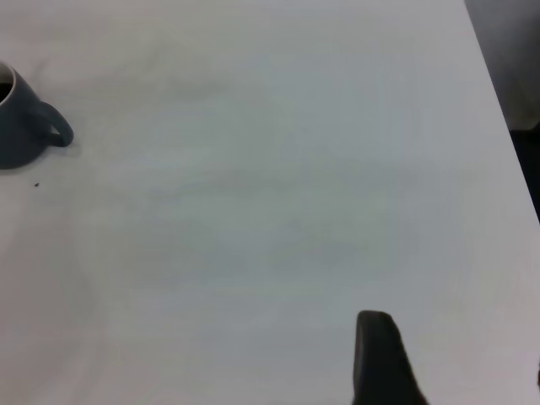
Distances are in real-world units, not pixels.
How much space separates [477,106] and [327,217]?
247mm

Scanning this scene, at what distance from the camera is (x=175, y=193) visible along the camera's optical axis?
55.7 cm

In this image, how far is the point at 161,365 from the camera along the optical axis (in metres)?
0.47

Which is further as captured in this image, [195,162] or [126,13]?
[126,13]

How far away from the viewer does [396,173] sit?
0.58 m

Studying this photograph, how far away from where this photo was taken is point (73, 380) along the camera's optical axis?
0.46 meters

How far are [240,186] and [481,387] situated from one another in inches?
12.03

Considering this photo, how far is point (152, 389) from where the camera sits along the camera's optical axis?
456 millimetres

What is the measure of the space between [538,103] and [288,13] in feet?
3.83

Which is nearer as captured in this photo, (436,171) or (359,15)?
(436,171)

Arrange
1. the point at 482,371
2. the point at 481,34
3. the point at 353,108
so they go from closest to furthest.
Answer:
1. the point at 482,371
2. the point at 353,108
3. the point at 481,34

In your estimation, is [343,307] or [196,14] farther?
[196,14]

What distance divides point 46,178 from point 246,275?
246 mm

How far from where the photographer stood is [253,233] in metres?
0.54

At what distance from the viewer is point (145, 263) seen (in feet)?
1.69

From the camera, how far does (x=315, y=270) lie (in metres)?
0.52

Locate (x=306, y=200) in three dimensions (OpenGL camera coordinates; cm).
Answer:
(4.5, 0.7, -55.7)

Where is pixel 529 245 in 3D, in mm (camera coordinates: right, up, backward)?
(273, -41, -536)

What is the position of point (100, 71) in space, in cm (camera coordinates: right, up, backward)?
(-20.4, 16.9, -64.3)

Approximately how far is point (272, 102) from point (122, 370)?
1.138 ft

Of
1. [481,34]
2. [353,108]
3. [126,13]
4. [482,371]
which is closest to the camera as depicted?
[482,371]

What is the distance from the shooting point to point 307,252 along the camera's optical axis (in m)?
0.53

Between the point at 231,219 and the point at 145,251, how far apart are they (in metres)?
0.09
